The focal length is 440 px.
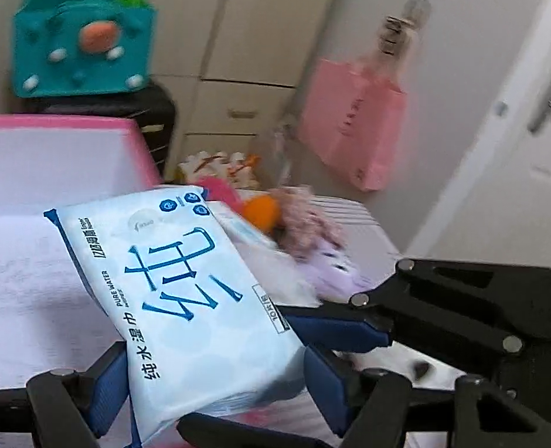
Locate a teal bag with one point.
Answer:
(83, 41)

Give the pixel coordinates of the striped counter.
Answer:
(353, 226)

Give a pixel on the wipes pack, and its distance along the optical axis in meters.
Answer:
(177, 293), 0.157 meters

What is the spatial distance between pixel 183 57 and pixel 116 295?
3.480 feet

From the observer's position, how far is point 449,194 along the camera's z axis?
0.94 m

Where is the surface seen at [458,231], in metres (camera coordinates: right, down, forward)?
(0.467, 0.013, 1.047)

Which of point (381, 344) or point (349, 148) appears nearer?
point (381, 344)

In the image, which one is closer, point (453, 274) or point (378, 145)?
point (453, 274)

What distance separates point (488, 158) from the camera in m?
0.90

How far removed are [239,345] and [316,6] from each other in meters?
1.24

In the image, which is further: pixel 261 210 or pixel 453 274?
pixel 261 210

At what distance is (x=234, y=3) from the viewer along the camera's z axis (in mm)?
1045

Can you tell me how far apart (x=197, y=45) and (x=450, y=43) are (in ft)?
2.09

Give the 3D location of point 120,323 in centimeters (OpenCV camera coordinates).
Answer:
(-5.3, 3.5, 14.2)

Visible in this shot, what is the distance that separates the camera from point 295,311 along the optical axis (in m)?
0.18

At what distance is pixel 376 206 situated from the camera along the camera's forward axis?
3.590 ft

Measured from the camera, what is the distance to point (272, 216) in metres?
0.45

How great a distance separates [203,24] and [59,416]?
3.710ft

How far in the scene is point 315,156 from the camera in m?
1.25

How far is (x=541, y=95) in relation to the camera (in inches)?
32.46
